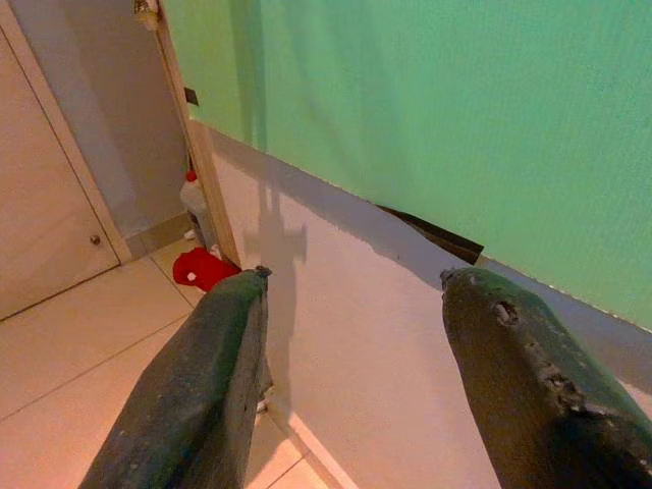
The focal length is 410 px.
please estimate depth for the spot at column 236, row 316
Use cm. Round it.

The spot at column 236, row 316 sits about 8 centimeters away.

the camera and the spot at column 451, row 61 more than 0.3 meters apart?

No.

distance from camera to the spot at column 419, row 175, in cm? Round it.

Roughly 26 centimeters from the viewpoint.

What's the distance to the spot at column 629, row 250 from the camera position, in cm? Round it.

Its depth is about 19 centimeters.

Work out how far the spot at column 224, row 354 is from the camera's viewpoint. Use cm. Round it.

I'd say 7 centimeters.

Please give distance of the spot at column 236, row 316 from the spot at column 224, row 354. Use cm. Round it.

The distance is about 1 centimeter.

